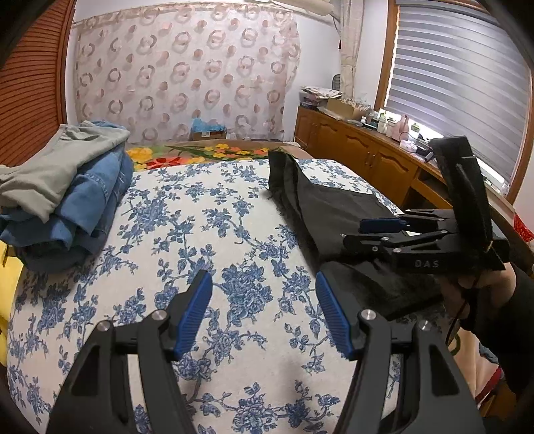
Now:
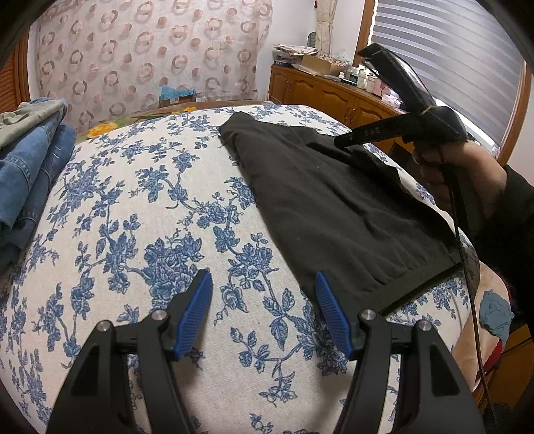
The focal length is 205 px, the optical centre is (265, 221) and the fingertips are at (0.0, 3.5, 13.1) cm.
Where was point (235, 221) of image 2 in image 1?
[285, 257]
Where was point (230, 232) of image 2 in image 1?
[283, 264]
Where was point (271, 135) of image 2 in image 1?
[308, 192]
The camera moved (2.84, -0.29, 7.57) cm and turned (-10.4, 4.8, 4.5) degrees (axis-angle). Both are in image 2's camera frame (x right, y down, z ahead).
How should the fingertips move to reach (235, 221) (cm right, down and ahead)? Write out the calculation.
In image 1: (285, 257)
Lens distortion: small
Corrected for the turn = (285, 257) rotated by (10.4, -4.8, -4.5) degrees = (269, 218)
Shift in x = 269 - 235 = 34 px
Pixels from centre = 269 - 265 = 4 px
Depth = (focal length × move right - pixels from centre × move ahead) / shift = (205 × 2.84 - 4 × 7.57) / 34 = (582.2 - 30.28) / 34 = 551.92 / 34 = 16.2 cm
Right of the camera = (x - centre x) × depth / focal length = (235 - 265) × 16.2 / 205 = -2.4 cm
Down from the camera = (y - centre y) × depth / focal length = (221 - 221) × 16.2 / 205 = 0.0 cm
Offset = (right, down, depth) - fingertips = (-2.4, 0.0, 16.2) - (0.0, 3.5, 13.1) = (-2.4, -3.5, 3.1) cm
Would the fingertips close on that exact spot? no
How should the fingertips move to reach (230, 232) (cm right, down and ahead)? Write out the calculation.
In image 1: (283, 264)
Lens distortion: small
Corrected for the turn = (283, 264) rotated by (10.4, -4.8, -4.5) degrees = (267, 225)
Shift in x = 267 - 230 = 37 px
Pixels from centre = 267 - 265 = 2 px
Depth = (focal length × move right - pixels from centre × move ahead) / shift = (205 × 2.84 - 2 × 7.57) / 37 = (582.2 - 15.14) / 37 = 567.06 / 37 = 15.3 cm
Right of the camera = (x - centre x) × depth / focal length = (230 - 265) × 15.3 / 205 = -2.6 cm
Down from the camera = (y - centre y) × depth / focal length = (232 - 221) × 15.3 / 205 = 0.8 cm
Offset = (right, down, depth) - fingertips = (-2.6, 0.8, 15.3) - (0.0, 3.5, 13.1) = (-2.6, -2.7, 2.2) cm
Would the fingertips close on that exact spot? no
